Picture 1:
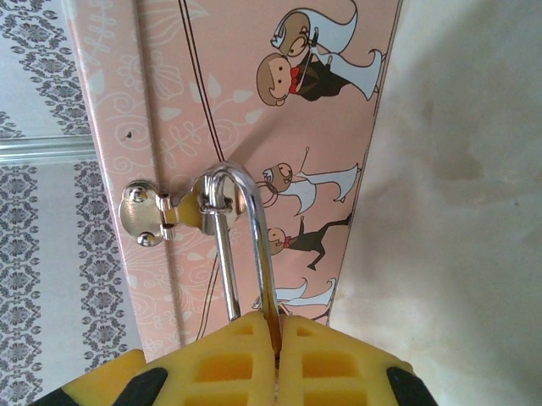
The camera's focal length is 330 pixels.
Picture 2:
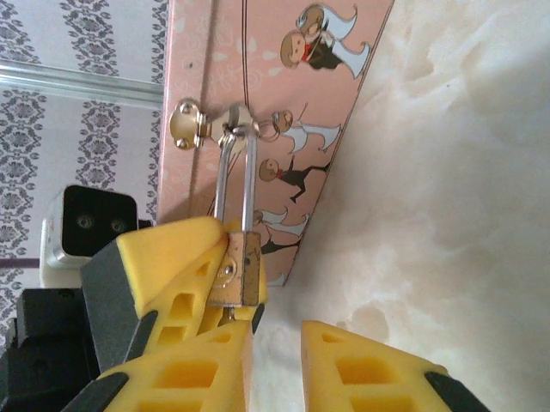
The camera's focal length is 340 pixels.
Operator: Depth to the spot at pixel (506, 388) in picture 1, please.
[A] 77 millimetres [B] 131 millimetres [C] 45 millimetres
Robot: A
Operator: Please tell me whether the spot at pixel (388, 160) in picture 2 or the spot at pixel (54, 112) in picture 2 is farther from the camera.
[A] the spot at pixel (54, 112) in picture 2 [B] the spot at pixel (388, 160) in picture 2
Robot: A
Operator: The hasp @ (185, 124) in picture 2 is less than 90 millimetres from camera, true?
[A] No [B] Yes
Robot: A
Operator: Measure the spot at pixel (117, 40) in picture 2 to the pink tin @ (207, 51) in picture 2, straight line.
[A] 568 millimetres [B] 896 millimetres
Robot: A
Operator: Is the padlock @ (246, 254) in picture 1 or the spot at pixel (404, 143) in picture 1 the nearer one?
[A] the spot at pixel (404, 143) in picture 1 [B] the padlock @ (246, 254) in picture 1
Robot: A
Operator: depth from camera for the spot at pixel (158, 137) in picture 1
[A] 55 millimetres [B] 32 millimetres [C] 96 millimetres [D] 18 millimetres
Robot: C
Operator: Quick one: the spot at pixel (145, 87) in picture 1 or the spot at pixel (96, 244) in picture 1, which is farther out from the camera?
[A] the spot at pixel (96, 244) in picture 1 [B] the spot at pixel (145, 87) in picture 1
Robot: A
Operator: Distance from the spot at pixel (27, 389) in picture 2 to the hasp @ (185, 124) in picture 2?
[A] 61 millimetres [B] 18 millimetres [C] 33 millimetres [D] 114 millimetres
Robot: D
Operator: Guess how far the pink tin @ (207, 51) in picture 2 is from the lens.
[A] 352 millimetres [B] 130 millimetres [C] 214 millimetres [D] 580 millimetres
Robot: B
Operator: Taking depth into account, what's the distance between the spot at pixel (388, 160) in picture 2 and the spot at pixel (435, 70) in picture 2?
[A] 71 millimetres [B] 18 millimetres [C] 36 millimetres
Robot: C
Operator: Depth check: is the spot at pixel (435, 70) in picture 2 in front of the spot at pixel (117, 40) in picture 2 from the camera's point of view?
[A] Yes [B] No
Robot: A
